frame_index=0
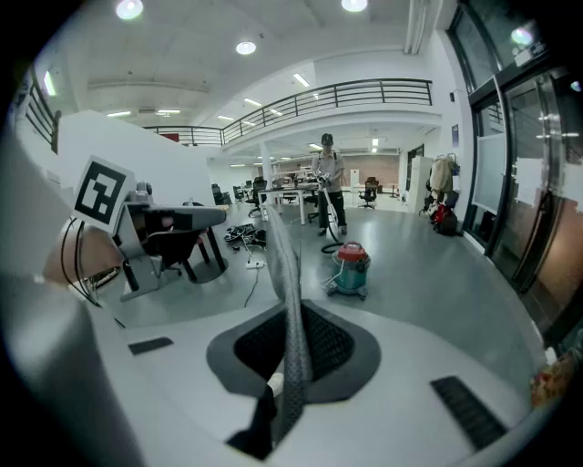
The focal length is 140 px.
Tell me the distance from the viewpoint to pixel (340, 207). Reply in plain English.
Estimated at 232 centimeters.
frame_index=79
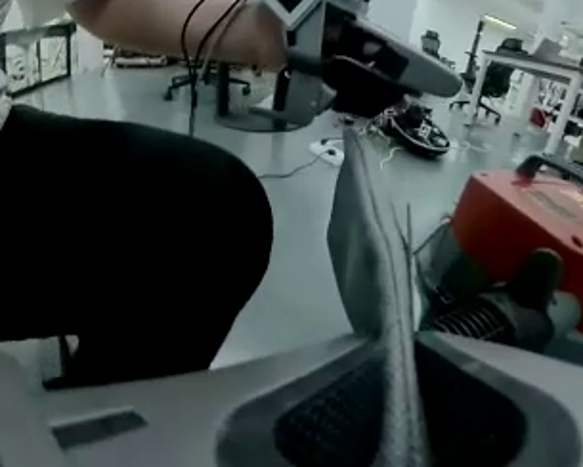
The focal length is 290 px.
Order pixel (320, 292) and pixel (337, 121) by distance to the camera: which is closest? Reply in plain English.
Pixel (320, 292) is the nearer one.
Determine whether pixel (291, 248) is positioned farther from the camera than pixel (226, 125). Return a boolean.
false
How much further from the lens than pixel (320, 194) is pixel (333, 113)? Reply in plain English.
by 93 centimeters
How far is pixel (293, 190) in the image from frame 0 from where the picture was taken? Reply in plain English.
267 centimeters.
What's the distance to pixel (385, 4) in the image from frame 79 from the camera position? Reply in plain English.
325 centimeters.
